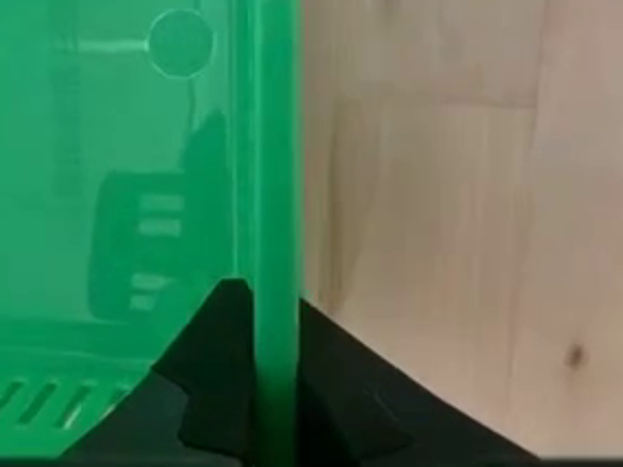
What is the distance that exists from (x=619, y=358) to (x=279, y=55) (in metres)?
0.133

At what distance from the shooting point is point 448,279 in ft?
0.598

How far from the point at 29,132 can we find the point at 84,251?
0.035 m

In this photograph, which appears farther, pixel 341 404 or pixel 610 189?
pixel 610 189

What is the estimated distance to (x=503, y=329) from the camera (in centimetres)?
18.2

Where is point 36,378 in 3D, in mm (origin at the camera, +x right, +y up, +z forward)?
(-74, -39, 185)

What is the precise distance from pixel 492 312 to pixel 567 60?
0.203 ft

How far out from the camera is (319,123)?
0.597 ft

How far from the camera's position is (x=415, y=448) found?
63 millimetres

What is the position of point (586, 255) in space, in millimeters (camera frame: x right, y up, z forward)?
(63, -5, 179)

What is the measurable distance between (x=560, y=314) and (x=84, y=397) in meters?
0.118

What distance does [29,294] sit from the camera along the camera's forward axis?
185 millimetres

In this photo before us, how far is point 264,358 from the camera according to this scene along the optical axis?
0.269ft

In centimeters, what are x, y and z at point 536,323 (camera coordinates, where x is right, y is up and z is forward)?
(5.2, -2.1, 18.1)

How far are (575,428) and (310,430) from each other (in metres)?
0.126

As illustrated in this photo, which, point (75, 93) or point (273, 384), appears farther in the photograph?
point (75, 93)

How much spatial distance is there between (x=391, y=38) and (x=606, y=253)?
71 mm

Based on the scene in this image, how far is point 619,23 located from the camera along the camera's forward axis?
174mm

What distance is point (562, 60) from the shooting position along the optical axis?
0.175 meters

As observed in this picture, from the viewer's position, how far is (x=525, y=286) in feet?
0.593

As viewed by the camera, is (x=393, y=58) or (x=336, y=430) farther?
(x=393, y=58)
